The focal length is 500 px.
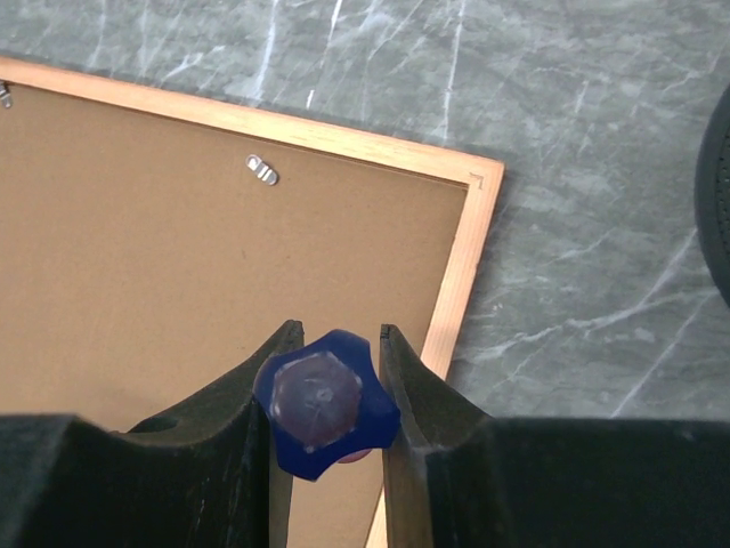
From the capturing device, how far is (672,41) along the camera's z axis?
0.23 meters

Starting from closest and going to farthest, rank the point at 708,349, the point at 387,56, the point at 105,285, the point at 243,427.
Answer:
the point at 243,427
the point at 708,349
the point at 387,56
the point at 105,285

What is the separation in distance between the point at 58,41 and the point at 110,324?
0.20 m

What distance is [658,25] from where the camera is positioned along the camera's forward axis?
0.23m

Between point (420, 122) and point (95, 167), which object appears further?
point (95, 167)

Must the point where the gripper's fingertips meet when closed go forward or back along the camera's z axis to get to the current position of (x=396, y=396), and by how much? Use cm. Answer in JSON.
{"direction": "back", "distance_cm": 5.9}

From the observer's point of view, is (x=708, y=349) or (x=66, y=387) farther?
(x=66, y=387)

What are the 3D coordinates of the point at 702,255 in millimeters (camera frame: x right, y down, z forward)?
(154, -9, 225)

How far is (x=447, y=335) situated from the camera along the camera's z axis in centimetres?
24.1

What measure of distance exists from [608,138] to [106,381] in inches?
12.03

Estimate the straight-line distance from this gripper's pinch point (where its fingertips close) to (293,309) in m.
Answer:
0.12

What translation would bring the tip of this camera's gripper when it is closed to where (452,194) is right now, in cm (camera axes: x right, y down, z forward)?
(5.0, -5.7, 9.6)

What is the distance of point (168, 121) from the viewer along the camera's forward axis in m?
0.29

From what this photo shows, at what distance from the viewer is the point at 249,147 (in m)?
0.28

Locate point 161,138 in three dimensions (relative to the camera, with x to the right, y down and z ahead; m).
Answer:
(-0.120, -0.080, 0.290)

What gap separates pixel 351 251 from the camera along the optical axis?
257mm

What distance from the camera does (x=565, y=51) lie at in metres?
0.24

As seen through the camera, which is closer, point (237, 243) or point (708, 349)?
point (708, 349)

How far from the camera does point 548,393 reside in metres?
0.24

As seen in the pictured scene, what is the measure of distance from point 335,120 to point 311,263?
80 millimetres

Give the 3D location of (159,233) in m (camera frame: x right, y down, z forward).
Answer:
(-0.121, -0.024, 0.288)

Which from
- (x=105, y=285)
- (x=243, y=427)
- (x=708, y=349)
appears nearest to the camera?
(x=243, y=427)

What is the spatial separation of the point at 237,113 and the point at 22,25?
19.7cm

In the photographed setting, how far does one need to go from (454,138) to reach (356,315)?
10.4 centimetres

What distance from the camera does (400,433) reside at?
0.245 ft

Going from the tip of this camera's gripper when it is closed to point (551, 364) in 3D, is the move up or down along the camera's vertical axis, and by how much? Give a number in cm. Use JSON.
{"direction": "down", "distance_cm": 2.6}

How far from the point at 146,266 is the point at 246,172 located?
83 millimetres
